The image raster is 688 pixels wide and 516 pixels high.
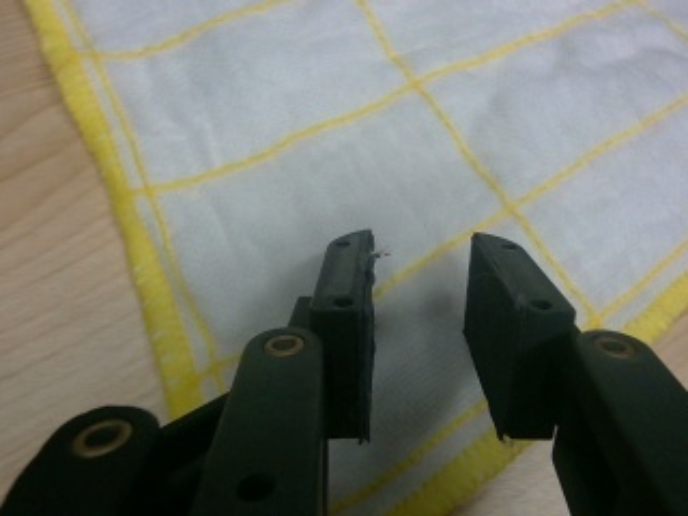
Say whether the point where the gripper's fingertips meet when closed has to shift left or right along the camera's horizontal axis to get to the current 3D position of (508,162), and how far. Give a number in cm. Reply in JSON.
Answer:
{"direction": "right", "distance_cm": 2.9}

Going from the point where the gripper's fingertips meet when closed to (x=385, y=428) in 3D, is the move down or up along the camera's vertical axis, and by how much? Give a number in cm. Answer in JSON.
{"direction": "down", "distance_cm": 3.0}

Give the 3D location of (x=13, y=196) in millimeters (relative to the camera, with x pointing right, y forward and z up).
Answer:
(-82, 121, 15)

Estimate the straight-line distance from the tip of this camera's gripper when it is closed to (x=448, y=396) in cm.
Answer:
2.6

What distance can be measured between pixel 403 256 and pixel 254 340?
0.056 metres

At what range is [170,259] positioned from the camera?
116mm

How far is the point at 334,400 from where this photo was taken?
0.076 metres

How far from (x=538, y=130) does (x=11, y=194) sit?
143 millimetres

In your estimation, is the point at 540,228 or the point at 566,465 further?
the point at 540,228

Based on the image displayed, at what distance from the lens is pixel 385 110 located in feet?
0.448

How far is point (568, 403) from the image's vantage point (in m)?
0.067

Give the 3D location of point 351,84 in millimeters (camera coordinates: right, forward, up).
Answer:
(3, 140, 52)

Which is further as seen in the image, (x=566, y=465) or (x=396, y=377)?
(x=396, y=377)

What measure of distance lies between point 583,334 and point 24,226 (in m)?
0.125

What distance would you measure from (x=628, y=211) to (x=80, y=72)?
0.161 meters

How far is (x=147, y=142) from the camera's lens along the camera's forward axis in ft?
0.424

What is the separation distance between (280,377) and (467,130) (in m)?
0.100

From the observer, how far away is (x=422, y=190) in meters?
0.126

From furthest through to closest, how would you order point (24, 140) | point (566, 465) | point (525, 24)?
point (525, 24)
point (24, 140)
point (566, 465)

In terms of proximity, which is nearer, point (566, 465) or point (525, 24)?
point (566, 465)

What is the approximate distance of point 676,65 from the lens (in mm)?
149

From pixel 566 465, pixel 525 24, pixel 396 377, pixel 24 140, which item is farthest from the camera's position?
pixel 525 24

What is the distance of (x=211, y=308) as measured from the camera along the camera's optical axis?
111 millimetres

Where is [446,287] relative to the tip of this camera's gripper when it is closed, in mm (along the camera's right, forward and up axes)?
(7, 2, 0)

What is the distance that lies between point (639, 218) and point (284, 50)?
0.378ft

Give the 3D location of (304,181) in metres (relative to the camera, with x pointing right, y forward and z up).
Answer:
(-0.010, 0.126, 0.020)

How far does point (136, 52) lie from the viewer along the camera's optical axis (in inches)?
5.58
